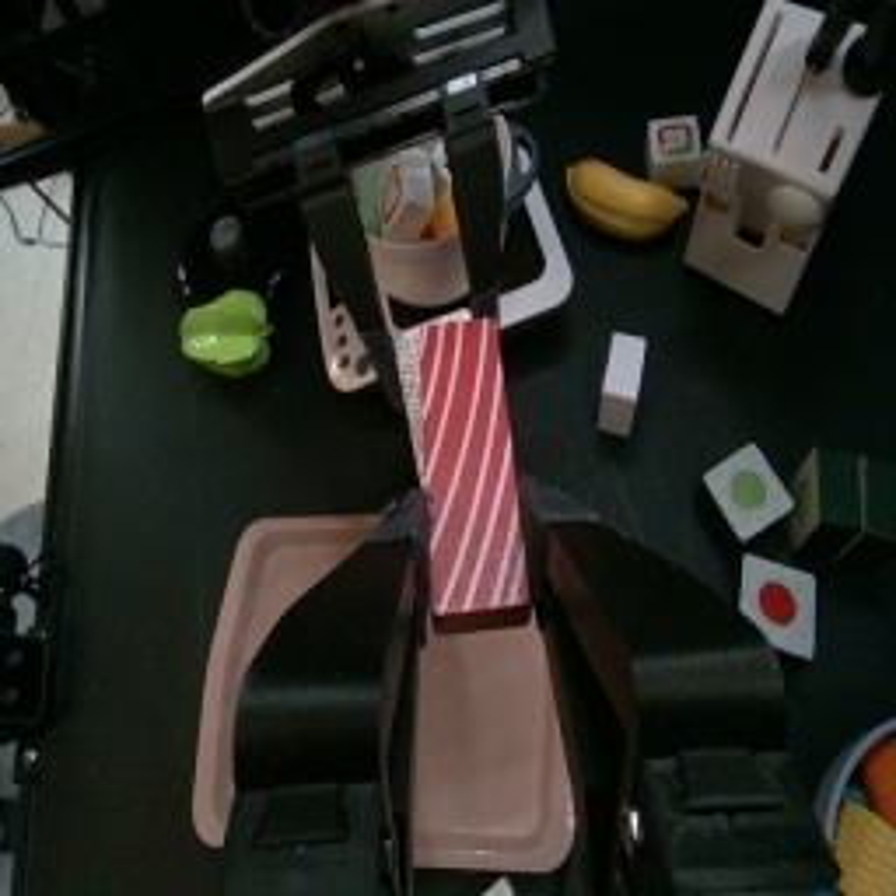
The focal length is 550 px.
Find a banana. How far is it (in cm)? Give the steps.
Location: (631, 194)
Endpoints: (569, 184), (669, 224)
Span in pixels = sqrt((669 - 569)^2 + (224 - 184)^2) = 108 px
Actual span: about 8.5 cm
Depth = focal length * actual span / span in pixels = 550 * 8.5 / 108 = 43.3 cm
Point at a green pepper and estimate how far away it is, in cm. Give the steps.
Location: (229, 334)
Endpoints: (182, 351), (268, 322)
Span in pixels = sqrt((268 - 182)^2 + (351 - 322)^2) = 91 px
Actual span: about 7.1 cm
Depth = focal length * actual span / span in pixels = 550 * 7.1 / 91 = 42.9 cm
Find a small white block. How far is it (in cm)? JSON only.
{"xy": [624, 379], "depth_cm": 35.7}
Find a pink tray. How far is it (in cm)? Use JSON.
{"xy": [481, 743], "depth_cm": 30.7}
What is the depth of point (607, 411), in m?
0.367
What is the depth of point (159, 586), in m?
0.390
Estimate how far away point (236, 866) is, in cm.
6.7
